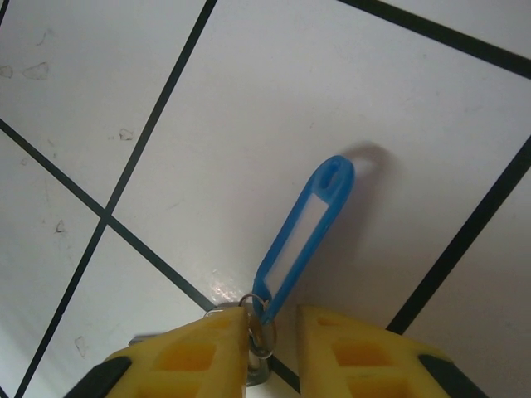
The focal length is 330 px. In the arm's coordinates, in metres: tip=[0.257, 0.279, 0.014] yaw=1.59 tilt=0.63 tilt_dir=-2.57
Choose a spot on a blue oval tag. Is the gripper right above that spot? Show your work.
Blue oval tag: at (303, 236)
Going straight down, the gripper lands at: (276, 320)
Offset right in the picture ~ 0.008 m
Offset up in the picture ~ 0.024 m
Picture right, in the arm's axes = (cos(yaw), sin(yaw)) = (cos(1.59), sin(1.59)) = (-0.019, 1.000)
Picture up, in the arm's axes = (-sin(yaw), cos(yaw)) = (-1.000, -0.019)
Move = offset right * picture right + offset up * picture up = 0.008 * (-0.019, 1.000) + 0.024 * (-1.000, -0.019) = (-0.024, 0.008) m
Goal = tip + move = (0.257, 0.279) + (-0.024, 0.008) = (0.233, 0.287) m
Distance to move = sqrt((-0.024)**2 + 0.008**2) = 0.025 m
Lined up (within 0.02 m)? 0.025 >= 0.02, so no
